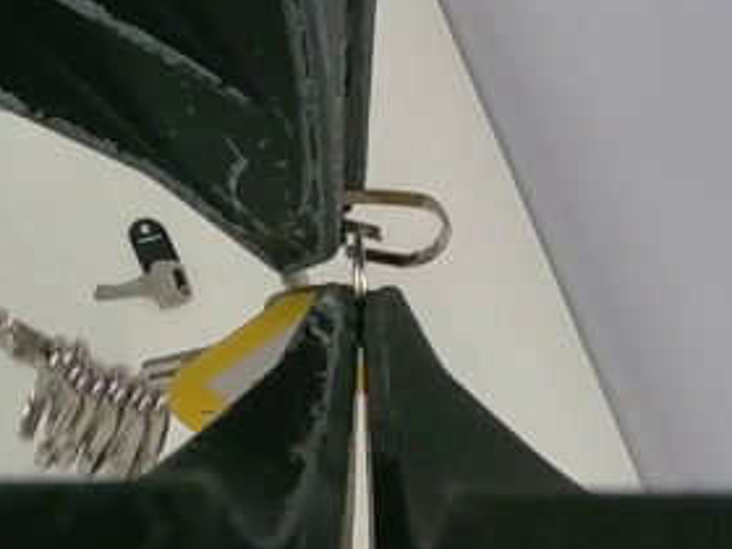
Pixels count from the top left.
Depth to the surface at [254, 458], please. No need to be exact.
86 millimeters
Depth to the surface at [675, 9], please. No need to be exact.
705 millimeters
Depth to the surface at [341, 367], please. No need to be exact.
111 millimeters
